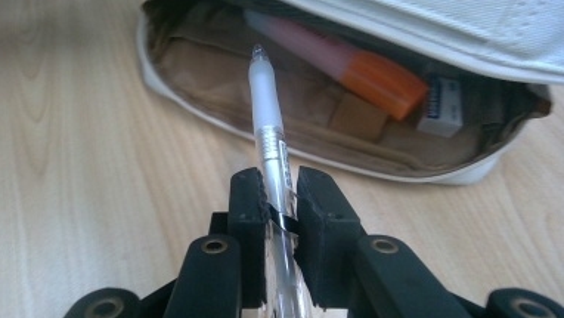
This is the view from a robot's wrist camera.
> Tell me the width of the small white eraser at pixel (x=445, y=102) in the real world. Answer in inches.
about 0.8 in
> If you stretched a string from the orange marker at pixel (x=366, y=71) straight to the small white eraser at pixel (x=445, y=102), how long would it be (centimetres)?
about 4.5 cm
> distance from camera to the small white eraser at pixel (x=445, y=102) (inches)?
about 6.7 in
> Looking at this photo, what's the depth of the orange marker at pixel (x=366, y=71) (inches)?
about 6.6 in
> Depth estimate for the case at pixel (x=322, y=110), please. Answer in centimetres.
about 18.4 cm
